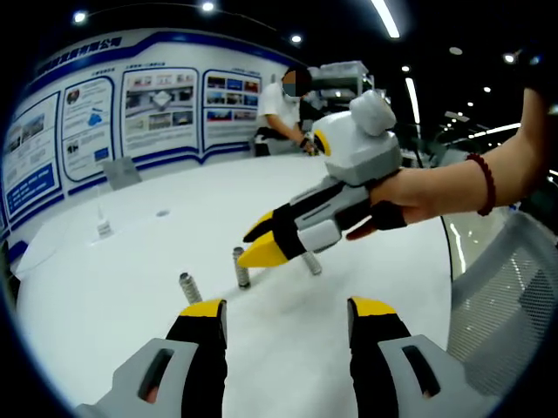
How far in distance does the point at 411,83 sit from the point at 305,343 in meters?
5.40

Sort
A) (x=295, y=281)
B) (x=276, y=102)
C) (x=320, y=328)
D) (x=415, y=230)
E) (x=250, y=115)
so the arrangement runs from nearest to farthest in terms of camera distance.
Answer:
1. (x=320, y=328)
2. (x=295, y=281)
3. (x=415, y=230)
4. (x=276, y=102)
5. (x=250, y=115)

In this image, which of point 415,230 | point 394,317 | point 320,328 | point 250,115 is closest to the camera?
point 394,317

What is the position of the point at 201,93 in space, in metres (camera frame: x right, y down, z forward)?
(-1.005, -1.475, 1.755)

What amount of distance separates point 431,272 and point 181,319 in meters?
0.33

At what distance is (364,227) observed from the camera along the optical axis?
0.19 m

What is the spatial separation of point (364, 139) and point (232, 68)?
2.72m

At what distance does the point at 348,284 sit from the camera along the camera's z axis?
22.1cm

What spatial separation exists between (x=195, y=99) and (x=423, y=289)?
2485 mm

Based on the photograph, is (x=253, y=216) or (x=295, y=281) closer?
(x=295, y=281)

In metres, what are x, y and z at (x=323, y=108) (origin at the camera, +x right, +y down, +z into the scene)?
(0.558, -1.463, 2.229)

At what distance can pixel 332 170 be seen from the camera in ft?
0.59

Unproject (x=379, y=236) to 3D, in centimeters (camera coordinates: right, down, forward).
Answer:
(18.9, 4.5, 32.8)

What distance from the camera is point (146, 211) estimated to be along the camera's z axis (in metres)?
0.42

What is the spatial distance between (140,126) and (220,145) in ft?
3.65

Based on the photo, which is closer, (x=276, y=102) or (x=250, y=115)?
(x=276, y=102)

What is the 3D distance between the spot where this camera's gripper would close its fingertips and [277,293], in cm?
10.2

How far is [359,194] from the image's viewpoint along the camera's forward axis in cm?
13.9

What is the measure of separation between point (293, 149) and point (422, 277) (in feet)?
5.11

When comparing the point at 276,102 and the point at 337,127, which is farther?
the point at 276,102

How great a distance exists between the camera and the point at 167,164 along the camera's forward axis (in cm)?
180.0

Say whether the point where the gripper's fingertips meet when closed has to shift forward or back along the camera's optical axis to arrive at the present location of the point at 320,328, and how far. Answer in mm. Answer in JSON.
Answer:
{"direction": "forward", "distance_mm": 47}

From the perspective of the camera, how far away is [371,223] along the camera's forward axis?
7.41 inches

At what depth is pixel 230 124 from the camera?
2.25 m

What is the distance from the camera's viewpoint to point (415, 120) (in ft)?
10.99

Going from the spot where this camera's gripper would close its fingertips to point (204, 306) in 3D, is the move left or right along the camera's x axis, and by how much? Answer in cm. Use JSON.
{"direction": "left", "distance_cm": 4.6}

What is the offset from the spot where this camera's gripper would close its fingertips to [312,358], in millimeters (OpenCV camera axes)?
(23, 75, 15)
